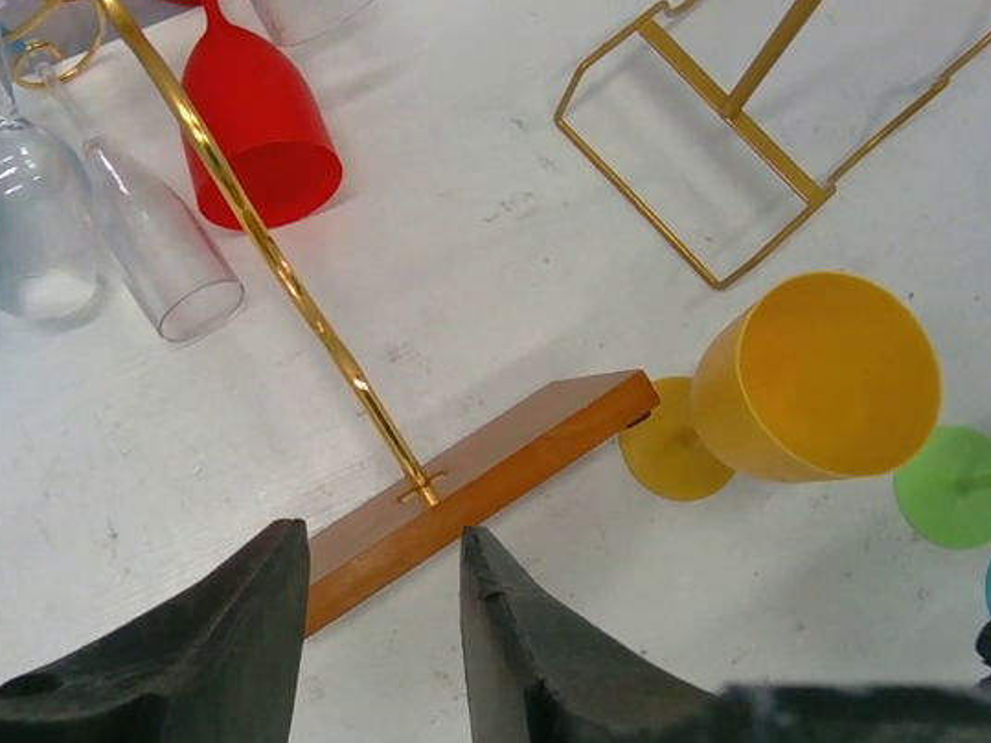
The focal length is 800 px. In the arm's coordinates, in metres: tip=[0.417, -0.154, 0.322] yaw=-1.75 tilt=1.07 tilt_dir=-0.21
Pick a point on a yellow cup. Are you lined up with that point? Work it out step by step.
Yellow cup: pixel (806, 405)
Where the gripper would land if lowered straight down: (373, 568)
Error right in the image ~ 0.203 m
Error up in the image ~ 0.078 m
Image right, in the arm's axes = (cos(yaw), sin(yaw)) = (cos(-1.75), sin(-1.75)) = (-0.178, -0.984)
Image up, in the arm's axes = (-sin(yaw), cos(yaw)) = (0.984, -0.178)
Move = error right * image right + error up * image up = 0.203 * (-0.178, -0.984) + 0.078 * (0.984, -0.178) = (0.041, -0.214) m
Goal = tip + move = (0.417, -0.154) + (0.041, -0.214) = (0.458, -0.368) m
Length of the move = sqrt(0.041**2 + (-0.214)**2) = 0.218 m
Lined up (within 0.02 m)? 0.218 >= 0.02, so no
